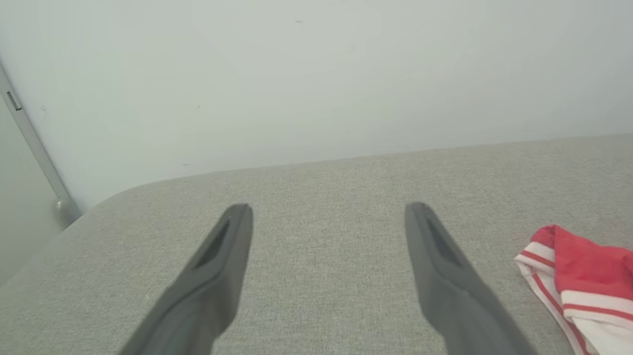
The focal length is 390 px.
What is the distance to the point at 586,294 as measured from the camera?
20.8cm

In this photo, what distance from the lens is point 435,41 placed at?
623 millimetres

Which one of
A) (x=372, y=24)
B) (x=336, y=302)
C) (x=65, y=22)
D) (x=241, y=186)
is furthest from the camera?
(x=65, y=22)

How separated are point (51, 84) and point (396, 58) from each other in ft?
2.113

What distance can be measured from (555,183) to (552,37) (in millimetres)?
360

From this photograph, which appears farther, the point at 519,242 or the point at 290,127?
the point at 290,127

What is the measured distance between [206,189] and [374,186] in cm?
21.8

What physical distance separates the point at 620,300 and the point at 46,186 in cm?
95.8

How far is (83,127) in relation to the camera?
2.597 ft

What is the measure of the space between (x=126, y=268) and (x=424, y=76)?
0.526m

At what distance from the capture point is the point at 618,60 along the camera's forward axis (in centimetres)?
59.3

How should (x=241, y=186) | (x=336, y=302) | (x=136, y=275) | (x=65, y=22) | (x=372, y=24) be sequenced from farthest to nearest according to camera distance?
(x=65, y=22), (x=372, y=24), (x=241, y=186), (x=136, y=275), (x=336, y=302)

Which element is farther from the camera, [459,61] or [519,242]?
[459,61]

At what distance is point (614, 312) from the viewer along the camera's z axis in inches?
7.71

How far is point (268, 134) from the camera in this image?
0.744 meters

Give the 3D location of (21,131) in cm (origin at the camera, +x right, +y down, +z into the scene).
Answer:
(-56.9, -8.9, 77.5)

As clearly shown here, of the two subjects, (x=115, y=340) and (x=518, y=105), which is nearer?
(x=115, y=340)

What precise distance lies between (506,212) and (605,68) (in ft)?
1.519

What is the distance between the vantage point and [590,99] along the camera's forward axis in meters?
0.628

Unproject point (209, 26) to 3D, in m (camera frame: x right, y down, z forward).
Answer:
(-0.177, -0.253, 0.664)

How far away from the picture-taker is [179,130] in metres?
0.767

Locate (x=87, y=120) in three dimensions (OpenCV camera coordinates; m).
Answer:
(-0.447, -0.111, 0.785)

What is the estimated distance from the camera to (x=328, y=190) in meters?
0.431
